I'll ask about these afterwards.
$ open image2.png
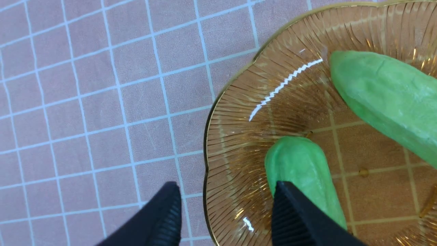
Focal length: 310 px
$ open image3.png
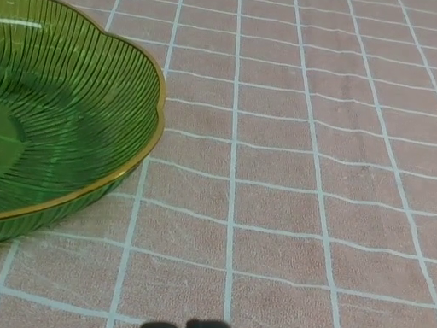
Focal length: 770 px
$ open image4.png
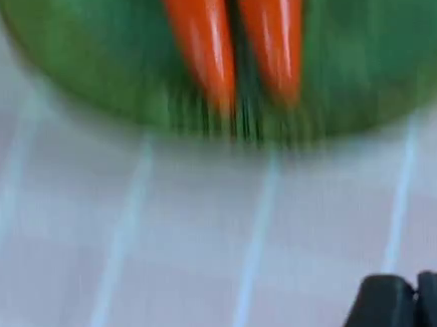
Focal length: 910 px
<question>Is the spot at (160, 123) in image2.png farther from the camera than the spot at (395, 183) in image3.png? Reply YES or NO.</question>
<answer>NO</answer>
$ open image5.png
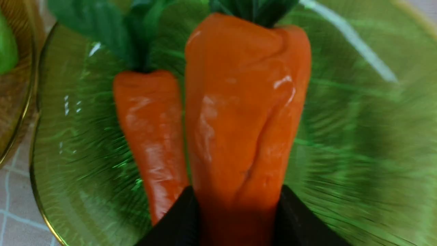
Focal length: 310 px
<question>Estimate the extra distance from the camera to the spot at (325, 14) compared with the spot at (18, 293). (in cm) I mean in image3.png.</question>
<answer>33.9 centimetres</answer>
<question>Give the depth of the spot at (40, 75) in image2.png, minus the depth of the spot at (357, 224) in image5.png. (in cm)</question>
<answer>14.9 centimetres</answer>
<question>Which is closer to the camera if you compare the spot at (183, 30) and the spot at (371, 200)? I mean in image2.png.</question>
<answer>the spot at (371, 200)</answer>
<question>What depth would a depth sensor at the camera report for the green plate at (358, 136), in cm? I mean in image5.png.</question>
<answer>19.1 centimetres</answer>
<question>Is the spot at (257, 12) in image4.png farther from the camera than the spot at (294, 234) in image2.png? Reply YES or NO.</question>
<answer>YES</answer>
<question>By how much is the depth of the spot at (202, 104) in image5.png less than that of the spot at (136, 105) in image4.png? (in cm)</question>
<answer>22.6 centimetres</answer>
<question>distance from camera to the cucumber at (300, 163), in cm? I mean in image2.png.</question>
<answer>21.3 centimetres</answer>
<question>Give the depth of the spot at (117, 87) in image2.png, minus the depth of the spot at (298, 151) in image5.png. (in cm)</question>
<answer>10.4 centimetres</answer>
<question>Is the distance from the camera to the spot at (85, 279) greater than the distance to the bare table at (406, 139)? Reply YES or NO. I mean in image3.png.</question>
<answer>NO</answer>
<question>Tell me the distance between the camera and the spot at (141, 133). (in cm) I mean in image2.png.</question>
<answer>30.5 centimetres</answer>
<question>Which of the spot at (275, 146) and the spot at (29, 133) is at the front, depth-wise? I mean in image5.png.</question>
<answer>the spot at (275, 146)</answer>
